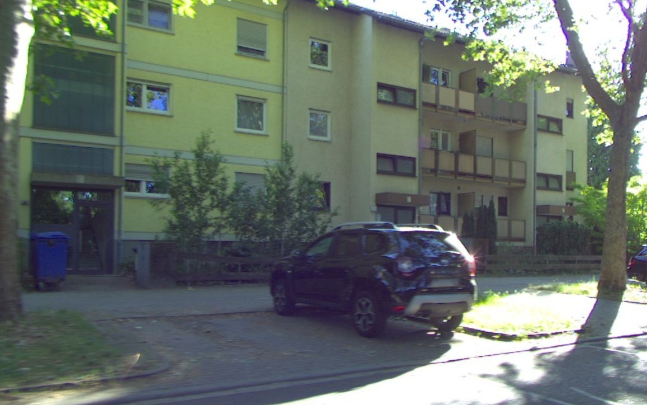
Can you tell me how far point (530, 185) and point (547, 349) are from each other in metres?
21.4

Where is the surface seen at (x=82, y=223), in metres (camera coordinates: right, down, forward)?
(-8.83, 0.73, 19.89)

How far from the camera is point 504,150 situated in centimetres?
2837

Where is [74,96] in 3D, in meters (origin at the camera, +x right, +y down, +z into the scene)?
(-7.35, -3.00, 16.15)

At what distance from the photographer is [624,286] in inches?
577

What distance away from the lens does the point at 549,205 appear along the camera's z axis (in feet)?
87.6

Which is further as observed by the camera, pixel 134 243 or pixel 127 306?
pixel 134 243

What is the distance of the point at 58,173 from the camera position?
574 inches

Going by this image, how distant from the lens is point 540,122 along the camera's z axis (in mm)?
27794

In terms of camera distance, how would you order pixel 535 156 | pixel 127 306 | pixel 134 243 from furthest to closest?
pixel 535 156
pixel 134 243
pixel 127 306

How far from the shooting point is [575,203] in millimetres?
27961

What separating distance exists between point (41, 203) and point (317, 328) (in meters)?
13.4

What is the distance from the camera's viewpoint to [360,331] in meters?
8.07

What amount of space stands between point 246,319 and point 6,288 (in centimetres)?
366

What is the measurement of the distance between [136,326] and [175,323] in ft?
2.01

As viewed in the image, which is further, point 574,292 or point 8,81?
point 574,292

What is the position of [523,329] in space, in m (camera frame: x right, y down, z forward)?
(3.09, 1.88, 8.53)

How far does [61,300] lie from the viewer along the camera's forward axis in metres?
10.3

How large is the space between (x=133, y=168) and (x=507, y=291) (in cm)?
1229

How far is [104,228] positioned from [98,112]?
3.54m

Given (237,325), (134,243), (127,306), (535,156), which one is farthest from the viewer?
(535,156)

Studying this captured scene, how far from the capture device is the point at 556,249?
23794mm

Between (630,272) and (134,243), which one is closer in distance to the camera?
(134,243)
